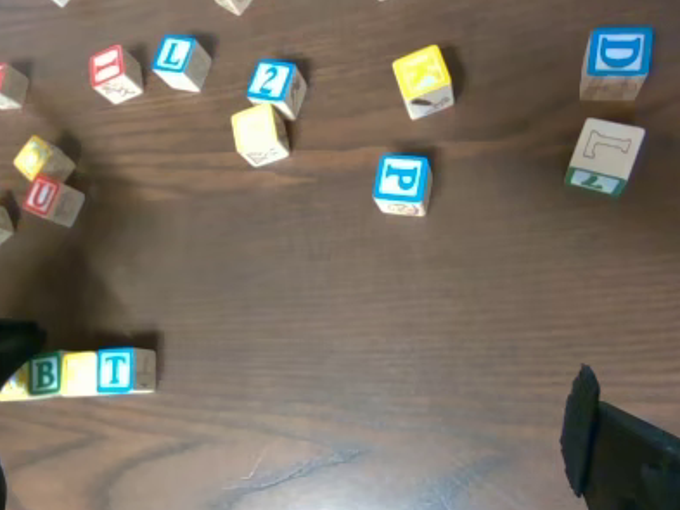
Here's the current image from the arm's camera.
Quick check: width of the yellow block near (419, 70)? In m, please. Digits only.
0.029

